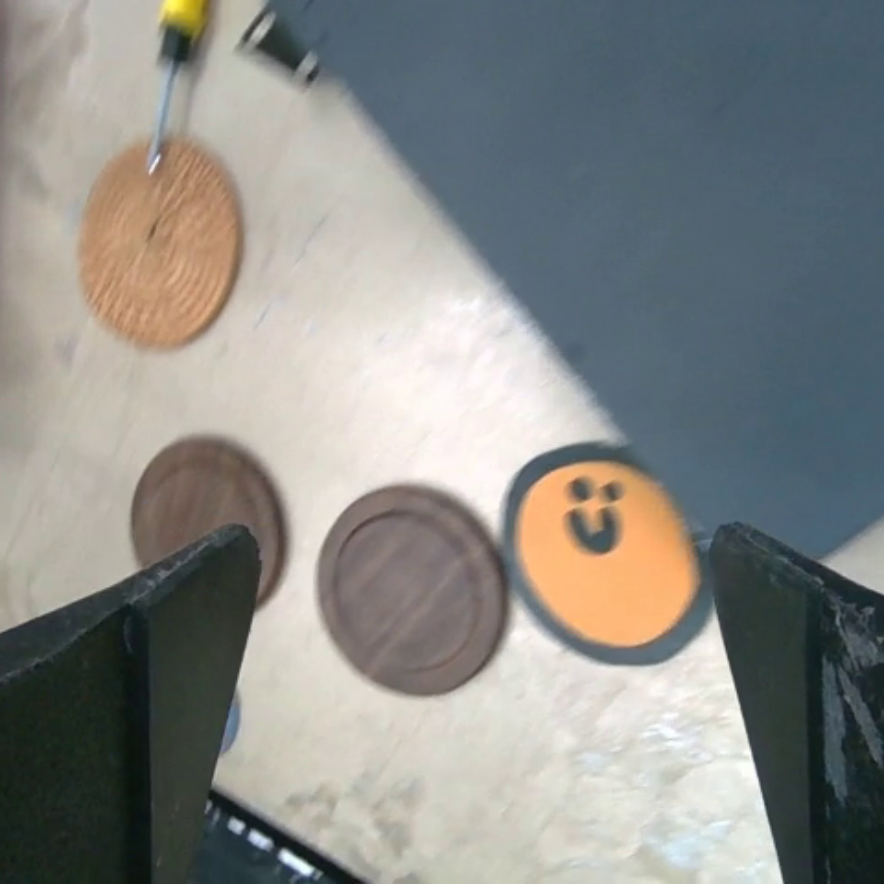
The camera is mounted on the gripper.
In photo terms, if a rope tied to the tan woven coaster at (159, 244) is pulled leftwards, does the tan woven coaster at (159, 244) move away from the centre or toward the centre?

away from the centre

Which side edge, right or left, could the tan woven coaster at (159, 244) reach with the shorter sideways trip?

left

